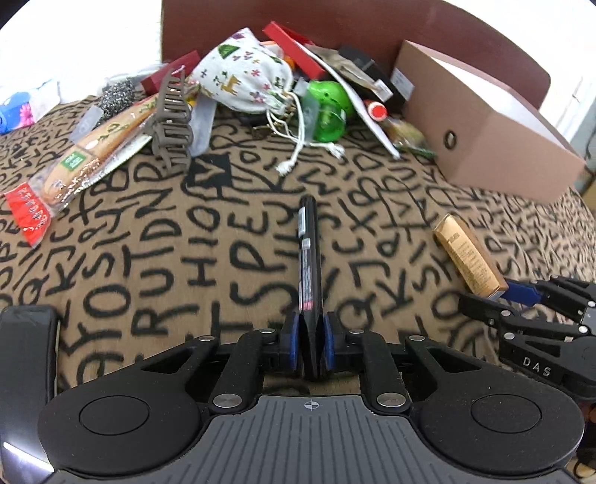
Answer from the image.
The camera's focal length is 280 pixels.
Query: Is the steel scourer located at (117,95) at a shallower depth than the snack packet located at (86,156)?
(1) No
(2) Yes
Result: (1)
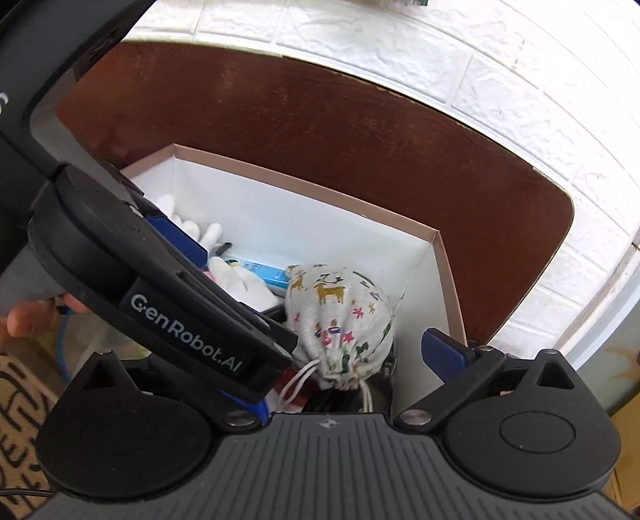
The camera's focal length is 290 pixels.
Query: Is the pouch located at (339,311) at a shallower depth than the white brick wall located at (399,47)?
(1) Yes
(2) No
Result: (1)
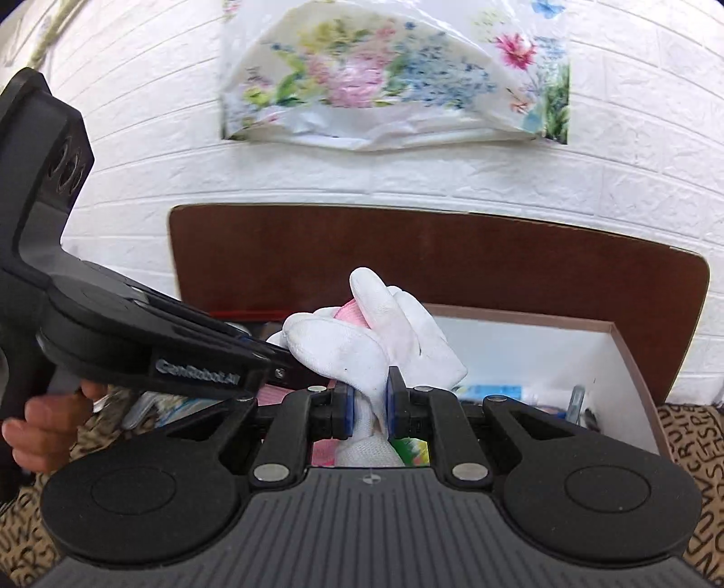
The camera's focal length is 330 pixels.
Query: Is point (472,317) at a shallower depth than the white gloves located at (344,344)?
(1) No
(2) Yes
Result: (1)
